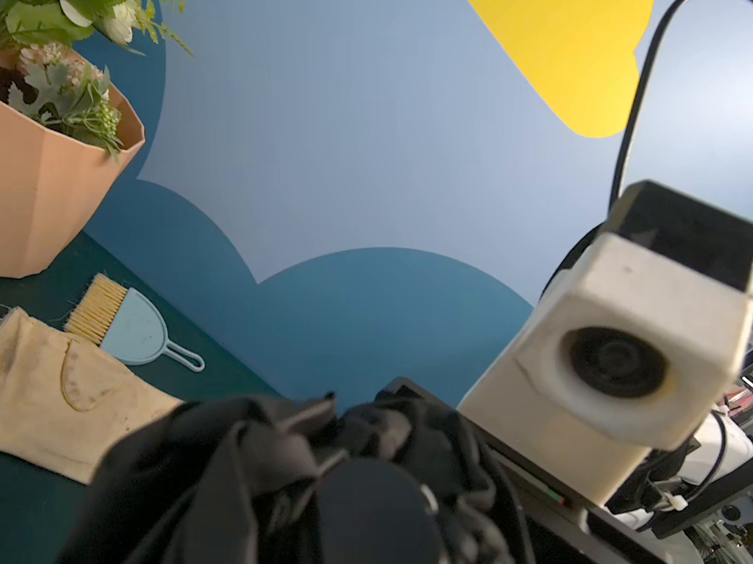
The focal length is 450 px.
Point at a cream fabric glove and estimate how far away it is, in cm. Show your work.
Location: (54, 398)
Opposite edges: (21, 458), (94, 345)
Apparent span = sqrt((94 - 21)^2 + (458 - 345)^2) = 135 px
Physical span: about 12.2 cm
Depth = focal length * physical span / apparent span = 450 * 12.2 / 135 = 40.7 cm
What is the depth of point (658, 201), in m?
0.10
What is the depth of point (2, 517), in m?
0.33
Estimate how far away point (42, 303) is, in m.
0.47
